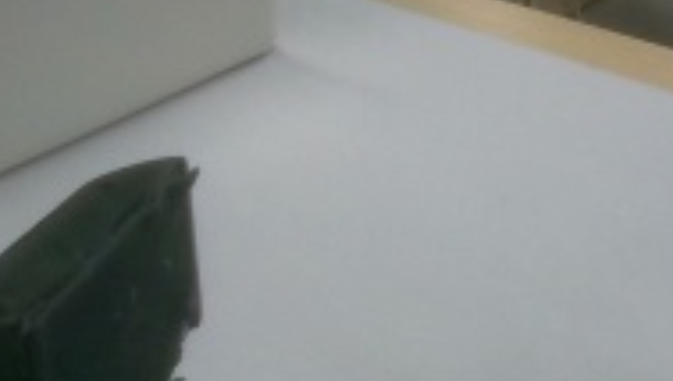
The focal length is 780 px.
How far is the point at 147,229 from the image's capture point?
0.084 meters

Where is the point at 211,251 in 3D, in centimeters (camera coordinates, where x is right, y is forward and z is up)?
(-5.2, 34.2, -2.5)

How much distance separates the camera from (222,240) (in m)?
0.347

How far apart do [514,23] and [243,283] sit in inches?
13.21

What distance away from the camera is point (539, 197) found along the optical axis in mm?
357

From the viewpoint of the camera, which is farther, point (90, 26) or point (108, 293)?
point (90, 26)

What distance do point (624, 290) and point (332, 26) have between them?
28.6 centimetres

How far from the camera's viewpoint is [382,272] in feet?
1.066

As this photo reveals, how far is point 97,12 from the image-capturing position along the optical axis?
0.392 metres

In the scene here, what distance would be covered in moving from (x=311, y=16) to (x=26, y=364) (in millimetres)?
484

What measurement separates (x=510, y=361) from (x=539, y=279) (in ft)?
0.150

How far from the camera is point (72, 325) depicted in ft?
0.233

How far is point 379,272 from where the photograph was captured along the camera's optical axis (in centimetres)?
32.5

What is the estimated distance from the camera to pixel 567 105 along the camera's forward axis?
0.422 metres

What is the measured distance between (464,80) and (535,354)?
0.697ft

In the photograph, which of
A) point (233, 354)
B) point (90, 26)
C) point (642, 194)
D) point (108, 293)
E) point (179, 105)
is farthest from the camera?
point (179, 105)

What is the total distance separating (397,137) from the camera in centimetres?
40.8

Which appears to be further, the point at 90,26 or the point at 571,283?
the point at 90,26

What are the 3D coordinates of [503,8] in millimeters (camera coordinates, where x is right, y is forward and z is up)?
(131, 587, 142)

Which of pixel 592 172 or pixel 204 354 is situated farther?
pixel 592 172

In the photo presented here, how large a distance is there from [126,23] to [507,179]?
20.9 cm

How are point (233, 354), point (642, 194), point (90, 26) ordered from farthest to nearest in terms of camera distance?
point (90, 26)
point (642, 194)
point (233, 354)

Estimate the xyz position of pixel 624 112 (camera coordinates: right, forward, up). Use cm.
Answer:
(16.1, 41.4, 4.3)
